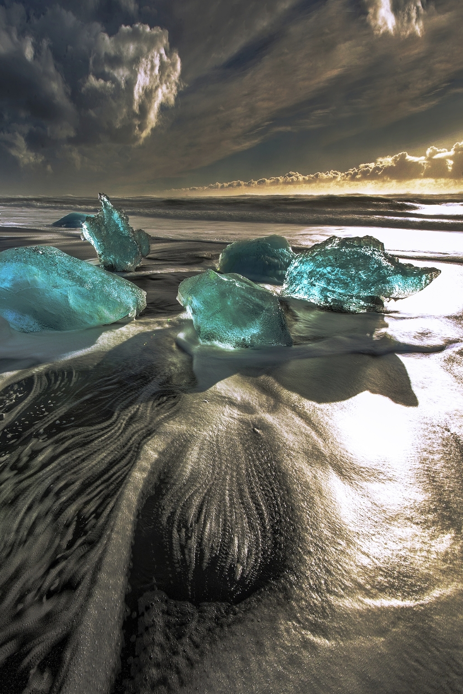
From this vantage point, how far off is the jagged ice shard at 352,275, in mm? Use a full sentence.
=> The distance from the camera to the jagged ice shard at 352,275 is 3070 millimeters.
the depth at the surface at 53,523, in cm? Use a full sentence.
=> The estimated depth of the surface at 53,523 from the camera is 135.4 centimeters.
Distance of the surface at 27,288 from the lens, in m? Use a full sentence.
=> In this image, the depth of the surface at 27,288 is roughly 2.539 meters.
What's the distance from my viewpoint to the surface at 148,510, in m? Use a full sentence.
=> The depth of the surface at 148,510 is 1.403 meters.
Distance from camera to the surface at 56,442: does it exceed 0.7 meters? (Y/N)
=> Y.
